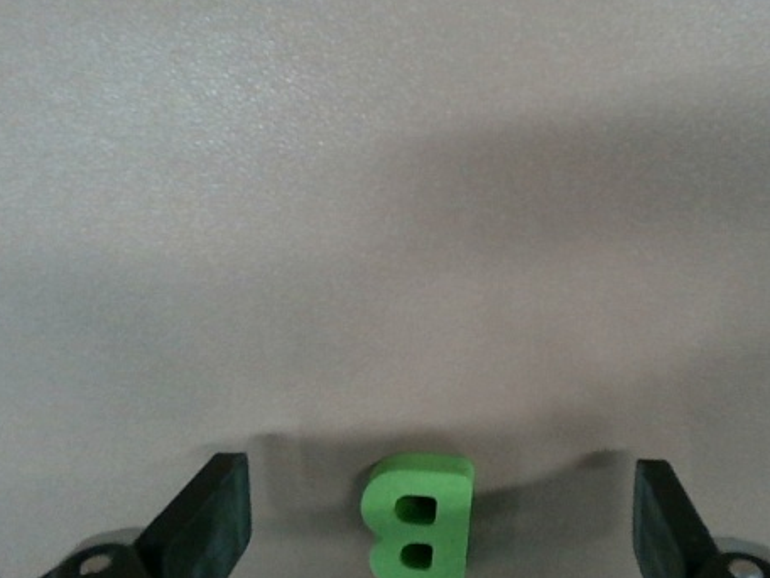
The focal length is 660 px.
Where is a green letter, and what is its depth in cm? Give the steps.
Location: (416, 501)
Edges: (363, 517), (468, 527)
Apparent size = sqrt((468 - 363)^2 + (527 - 517)^2) = 105 px
Real size: about 2.4 cm
Depth = focal length * real size / apparent size = 660 * 2.4 / 105 = 15.1 cm
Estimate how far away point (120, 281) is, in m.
0.150
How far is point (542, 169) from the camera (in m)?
0.144
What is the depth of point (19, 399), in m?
0.155
